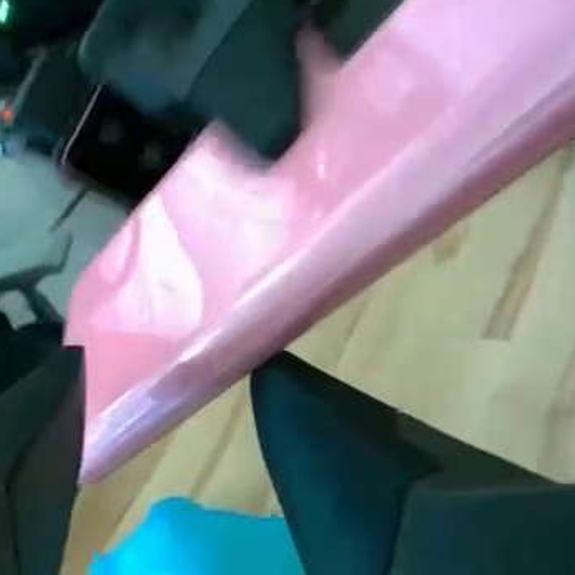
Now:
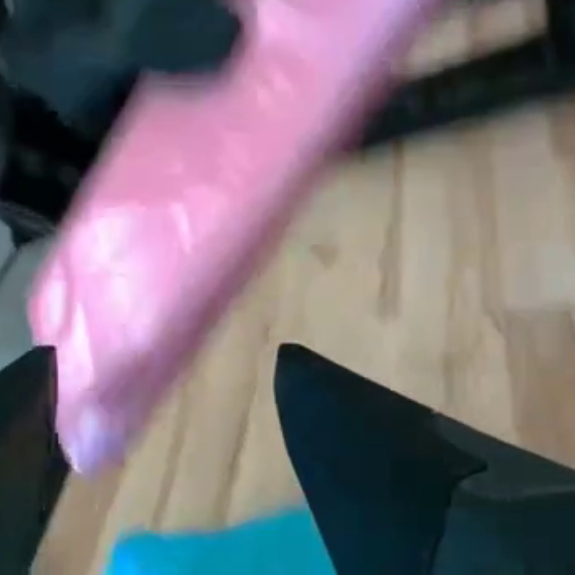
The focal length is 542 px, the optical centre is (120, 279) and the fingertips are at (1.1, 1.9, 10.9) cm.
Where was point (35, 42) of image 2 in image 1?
[122, 39]
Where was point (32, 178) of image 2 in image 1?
[108, 149]
